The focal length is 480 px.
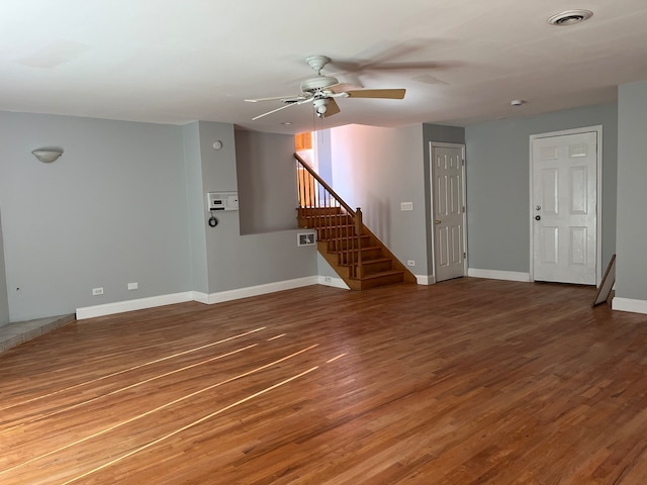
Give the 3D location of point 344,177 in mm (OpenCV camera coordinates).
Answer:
(363, -1141, 8438)

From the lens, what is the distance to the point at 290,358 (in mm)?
4055

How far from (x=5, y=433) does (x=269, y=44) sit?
2.95 m

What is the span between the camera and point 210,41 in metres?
3.19

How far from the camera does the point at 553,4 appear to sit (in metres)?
2.80

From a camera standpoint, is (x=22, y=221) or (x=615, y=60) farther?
(x=22, y=221)

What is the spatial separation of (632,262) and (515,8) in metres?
3.37

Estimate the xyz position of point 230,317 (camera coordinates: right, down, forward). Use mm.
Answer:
(-1074, 874, 5598)

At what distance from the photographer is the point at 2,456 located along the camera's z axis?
102 inches

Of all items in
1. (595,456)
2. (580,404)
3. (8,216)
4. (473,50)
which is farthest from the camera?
(8,216)

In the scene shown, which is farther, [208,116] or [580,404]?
[208,116]

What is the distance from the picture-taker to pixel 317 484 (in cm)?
221

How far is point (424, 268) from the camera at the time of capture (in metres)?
7.28

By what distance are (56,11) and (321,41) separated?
5.22 feet

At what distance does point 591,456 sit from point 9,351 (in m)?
4.85

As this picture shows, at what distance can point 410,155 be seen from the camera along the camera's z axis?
23.8 ft

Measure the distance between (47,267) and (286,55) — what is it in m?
3.87

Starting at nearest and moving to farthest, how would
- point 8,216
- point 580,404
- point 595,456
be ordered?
point 595,456
point 580,404
point 8,216

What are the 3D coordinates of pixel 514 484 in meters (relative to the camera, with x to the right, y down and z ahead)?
(0.85, 1.08, 2.15)

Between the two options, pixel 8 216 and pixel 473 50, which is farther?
pixel 8 216

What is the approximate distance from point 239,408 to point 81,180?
397cm

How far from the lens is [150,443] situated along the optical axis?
2.68m

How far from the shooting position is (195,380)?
143 inches
